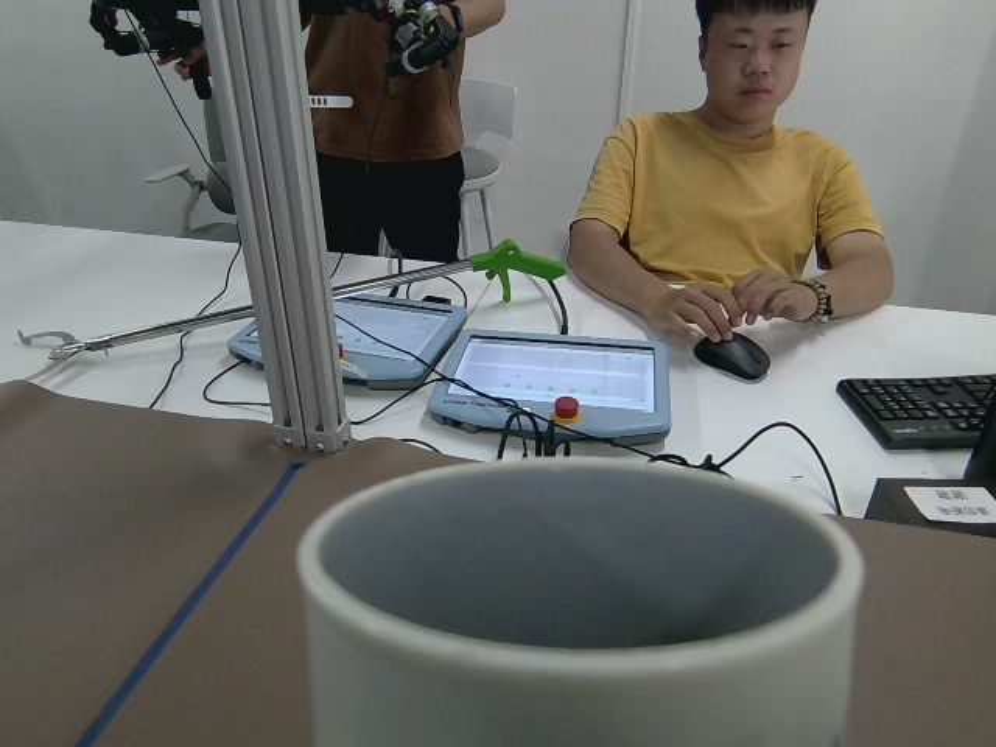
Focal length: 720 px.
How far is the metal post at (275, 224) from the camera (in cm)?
58.1
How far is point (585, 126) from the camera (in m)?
2.36
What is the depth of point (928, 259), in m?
2.32
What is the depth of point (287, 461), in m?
0.67
